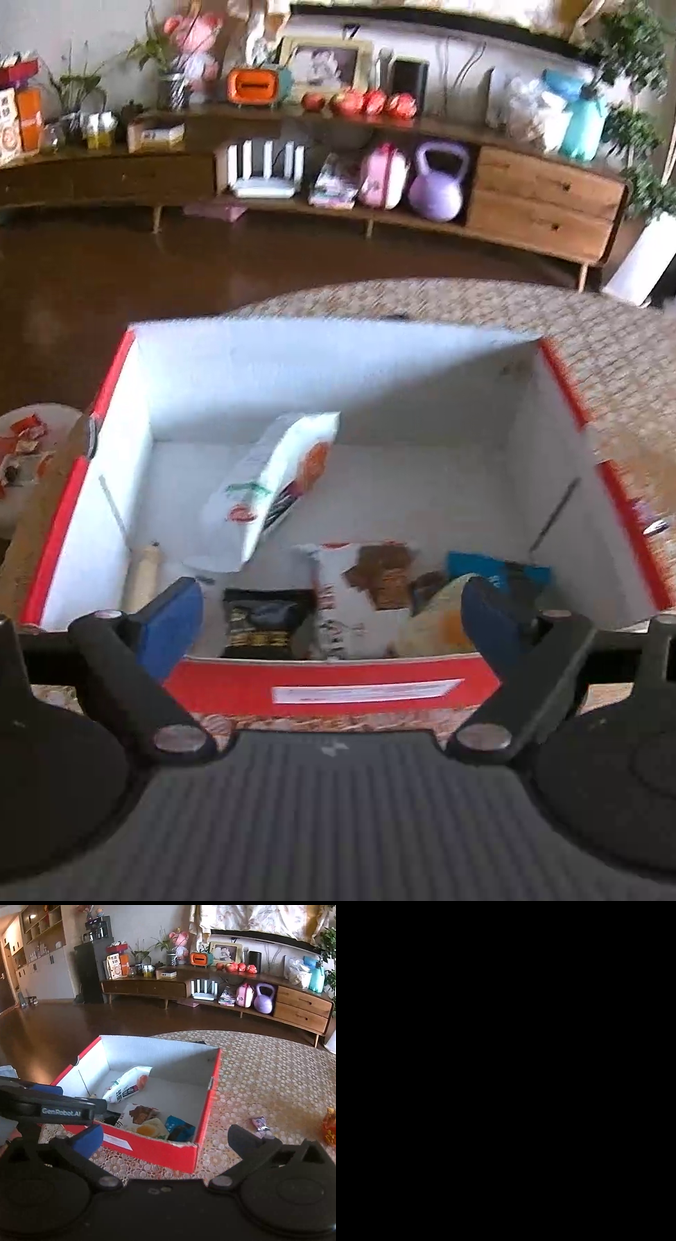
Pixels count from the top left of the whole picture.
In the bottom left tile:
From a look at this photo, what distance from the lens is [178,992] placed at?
180.4 centimetres

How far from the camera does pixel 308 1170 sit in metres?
0.050

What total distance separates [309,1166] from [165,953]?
227.2 centimetres

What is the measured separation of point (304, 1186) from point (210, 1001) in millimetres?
1875

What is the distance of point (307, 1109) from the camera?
1.149 feet

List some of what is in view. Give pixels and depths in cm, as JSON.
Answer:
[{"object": "small purple packet", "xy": [259, 1123], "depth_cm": 33.2}, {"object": "blue packet", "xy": [178, 1127], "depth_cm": 31.4}, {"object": "egg-print packet", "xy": [148, 1129], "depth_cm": 29.2}]

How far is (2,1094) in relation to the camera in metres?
0.099

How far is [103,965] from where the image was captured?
6.811 ft

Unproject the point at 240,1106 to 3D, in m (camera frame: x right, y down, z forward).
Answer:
(0.152, 0.070, 0.379)

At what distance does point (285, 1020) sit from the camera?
140.6 cm

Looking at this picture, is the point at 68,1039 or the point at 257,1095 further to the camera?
the point at 68,1039

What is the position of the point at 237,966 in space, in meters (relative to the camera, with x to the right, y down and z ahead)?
(0.621, -0.963, 1.463)

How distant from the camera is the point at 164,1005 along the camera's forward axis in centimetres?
212.9

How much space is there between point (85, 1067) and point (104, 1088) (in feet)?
0.246

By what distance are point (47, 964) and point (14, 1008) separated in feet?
7.343

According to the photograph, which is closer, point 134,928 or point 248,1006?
point 248,1006

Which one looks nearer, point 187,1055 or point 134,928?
point 187,1055

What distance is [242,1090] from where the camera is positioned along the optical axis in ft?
1.363
